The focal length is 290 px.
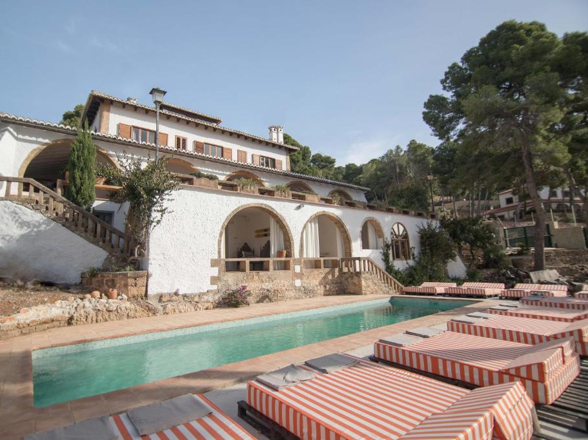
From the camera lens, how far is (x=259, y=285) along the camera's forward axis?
1356 cm

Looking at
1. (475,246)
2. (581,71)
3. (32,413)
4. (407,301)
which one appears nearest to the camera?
(32,413)

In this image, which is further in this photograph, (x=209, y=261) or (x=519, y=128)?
(x=519, y=128)

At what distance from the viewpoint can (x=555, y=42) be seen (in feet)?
57.2

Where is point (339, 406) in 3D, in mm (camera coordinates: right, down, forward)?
(464, 1953, 3089)

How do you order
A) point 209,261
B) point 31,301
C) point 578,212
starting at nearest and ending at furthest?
point 31,301 < point 209,261 < point 578,212

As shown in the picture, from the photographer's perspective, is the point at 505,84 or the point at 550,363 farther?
the point at 505,84

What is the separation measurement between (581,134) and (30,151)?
28.3m

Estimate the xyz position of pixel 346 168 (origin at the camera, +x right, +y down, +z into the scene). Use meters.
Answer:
(8.60, -8.51, 48.85)

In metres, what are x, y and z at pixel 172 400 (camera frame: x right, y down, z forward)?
(-1.37, 2.03, 3.24)

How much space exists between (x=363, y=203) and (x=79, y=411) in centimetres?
1754

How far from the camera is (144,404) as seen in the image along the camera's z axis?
3.85 m

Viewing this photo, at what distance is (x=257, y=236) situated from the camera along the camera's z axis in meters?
19.0

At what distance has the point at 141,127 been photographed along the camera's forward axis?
18147 mm

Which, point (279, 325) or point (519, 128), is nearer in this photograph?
point (279, 325)

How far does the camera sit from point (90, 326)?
840cm

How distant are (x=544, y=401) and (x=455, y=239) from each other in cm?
2054

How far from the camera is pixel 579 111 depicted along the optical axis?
1794cm

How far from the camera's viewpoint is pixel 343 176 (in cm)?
4753

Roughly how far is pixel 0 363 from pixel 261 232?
1397 cm

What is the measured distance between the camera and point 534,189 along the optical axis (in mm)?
18477

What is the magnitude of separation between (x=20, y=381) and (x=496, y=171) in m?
24.4

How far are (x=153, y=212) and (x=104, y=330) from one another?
4.67 meters
